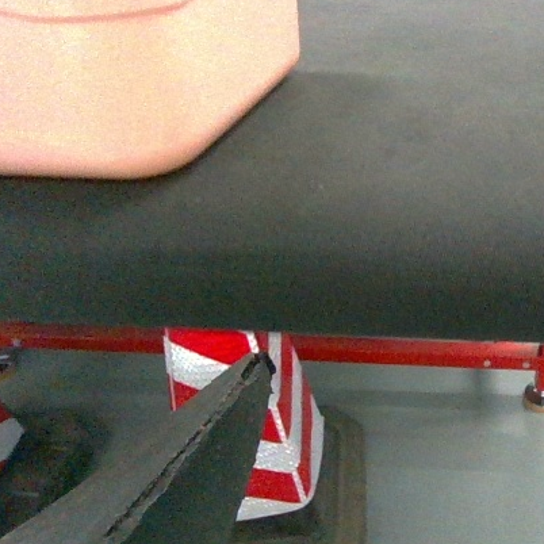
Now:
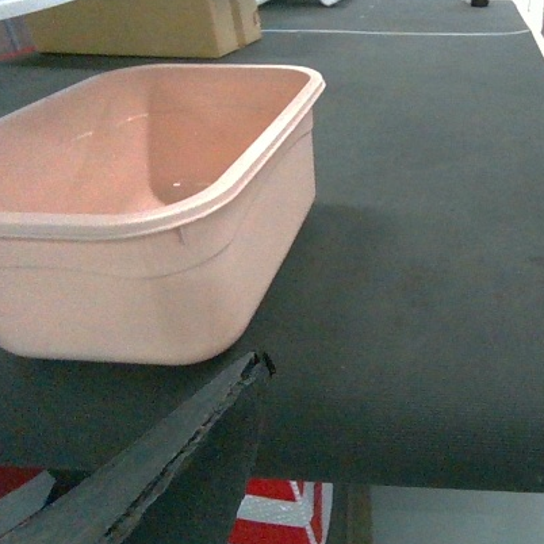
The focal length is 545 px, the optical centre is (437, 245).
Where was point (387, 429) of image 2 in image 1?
[375, 246]
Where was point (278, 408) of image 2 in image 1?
[237, 223]
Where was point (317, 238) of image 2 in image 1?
[298, 95]
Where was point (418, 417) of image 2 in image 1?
[414, 233]
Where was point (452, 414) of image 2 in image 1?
[457, 230]
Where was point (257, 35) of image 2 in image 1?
out of view
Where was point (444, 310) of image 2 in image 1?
[446, 144]
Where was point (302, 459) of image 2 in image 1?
[267, 285]
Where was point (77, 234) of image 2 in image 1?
out of view
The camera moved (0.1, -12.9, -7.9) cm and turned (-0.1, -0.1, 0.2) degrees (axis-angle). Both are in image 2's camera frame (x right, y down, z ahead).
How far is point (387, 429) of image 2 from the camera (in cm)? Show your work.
Same point in image 1: (375, 246)
Lens distortion: small
Corrected for the turn = (375, 246) rotated by (0.1, 0.1, -0.2) degrees = (376, 245)
Parallax in y = 245 − 429 = -184 px
Pixels from centre = 245 − 245 = 0 px
Depth = (focal length × move down − pixels from centre × move ahead) / parallax = (545 × (-12.9) − 0 × (-7.9)) / (-184) = (-7030.5 − 0) / (-184) = -7030.5 / (-184) = 38.2 cm
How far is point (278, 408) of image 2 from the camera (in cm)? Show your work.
Same point in image 1: (237, 223)
Lens distortion: small
Corrected for the turn = (237, 223) rotated by (0.1, 0.1, -0.2) degrees = (238, 223)
Parallax in y = 223 − 408 = -185 px
Pixels from centre = 223 − 245 = -22 px
Depth = (focal length × move down − pixels from centre × move ahead) / parallax = (545 × (-12.9) − (-22) × (-7.9)) / (-185) = (-7030.5 − 173.8) / (-185) = -7204.3 / (-185) = 38.9 cm
